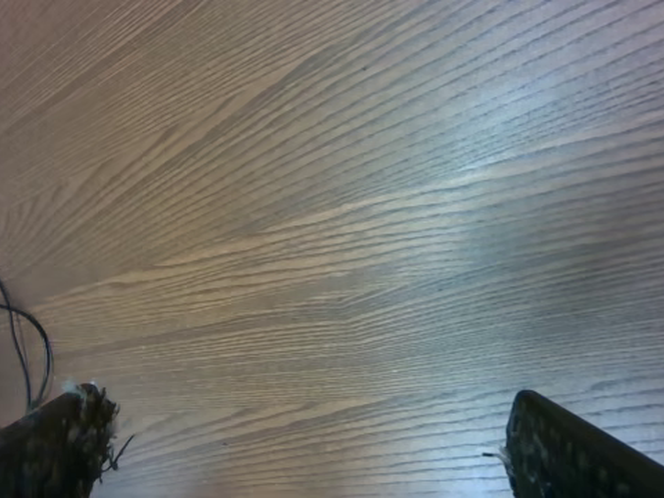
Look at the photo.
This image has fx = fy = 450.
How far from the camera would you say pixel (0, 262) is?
578 mm
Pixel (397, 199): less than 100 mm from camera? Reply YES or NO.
NO
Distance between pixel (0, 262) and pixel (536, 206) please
642 mm
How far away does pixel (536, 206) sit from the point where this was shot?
308 mm
